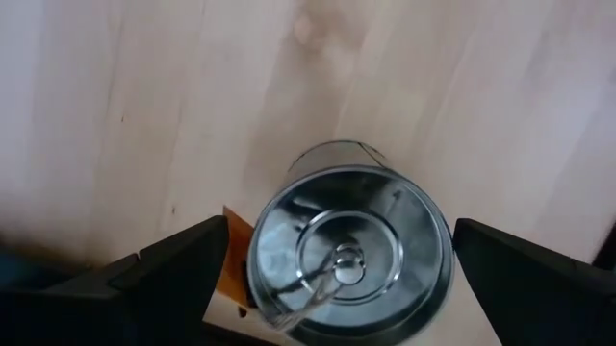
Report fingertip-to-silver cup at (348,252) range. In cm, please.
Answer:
1.0 cm
